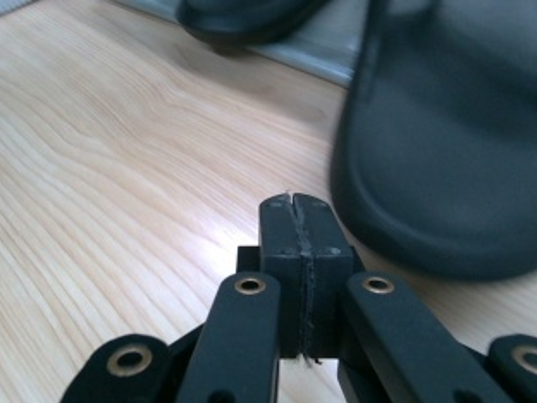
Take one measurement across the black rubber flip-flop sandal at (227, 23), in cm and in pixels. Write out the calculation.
Physical size ~ 8.0 cm
Edge pixels: (179, 23), (302, 23)
Size in pixels = 302 - 179 = 123 px
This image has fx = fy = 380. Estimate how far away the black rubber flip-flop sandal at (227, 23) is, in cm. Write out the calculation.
Distance = focal length * physical size / size in pixels = 380 * 8.0 / 123 = 24.7 cm
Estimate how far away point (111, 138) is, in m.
0.230
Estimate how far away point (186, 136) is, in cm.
22.1
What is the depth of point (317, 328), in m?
0.080
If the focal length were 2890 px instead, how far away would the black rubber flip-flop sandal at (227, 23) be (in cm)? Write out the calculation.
Distance = focal length * physical size / size in pixels = 2890 * 8.0 / 123 = 188.0 cm
